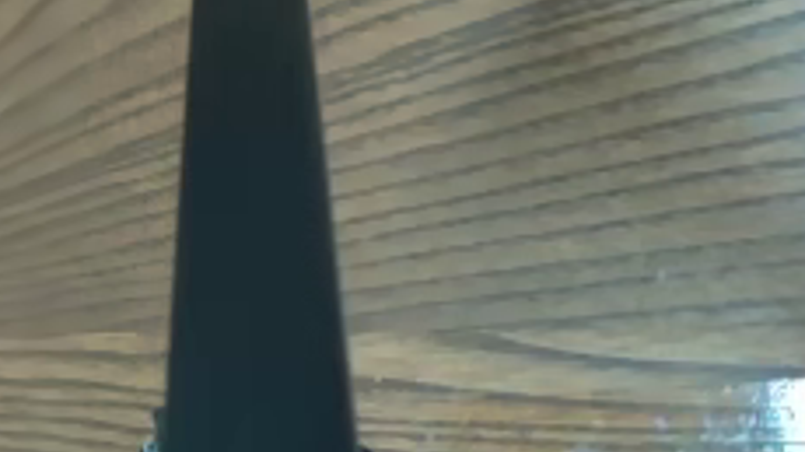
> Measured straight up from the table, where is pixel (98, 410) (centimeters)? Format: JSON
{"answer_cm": 0.0}
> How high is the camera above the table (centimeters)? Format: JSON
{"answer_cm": 28.3}
